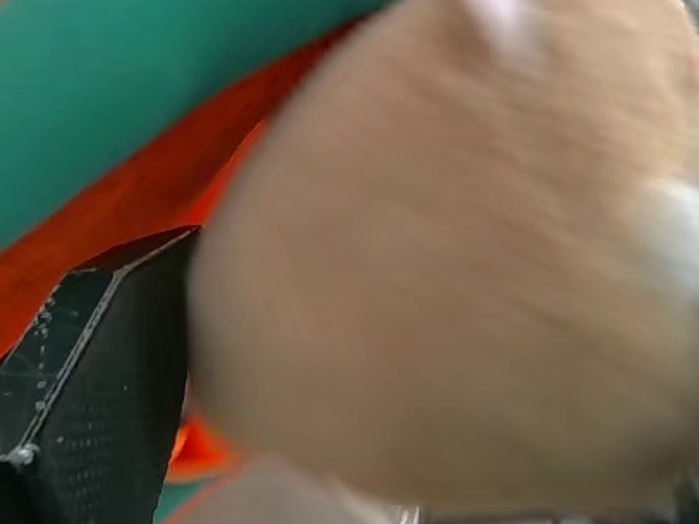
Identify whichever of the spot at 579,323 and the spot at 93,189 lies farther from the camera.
The spot at 93,189
